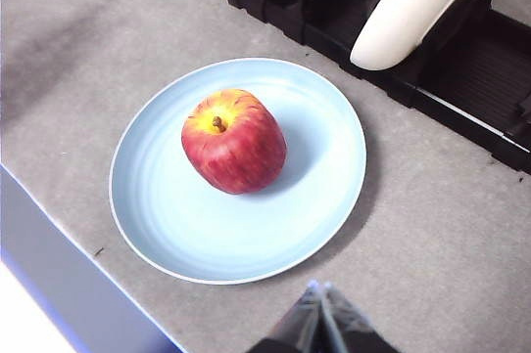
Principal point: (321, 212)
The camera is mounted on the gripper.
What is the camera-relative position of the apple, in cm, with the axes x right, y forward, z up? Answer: (-6.0, 29.5, 5.0)
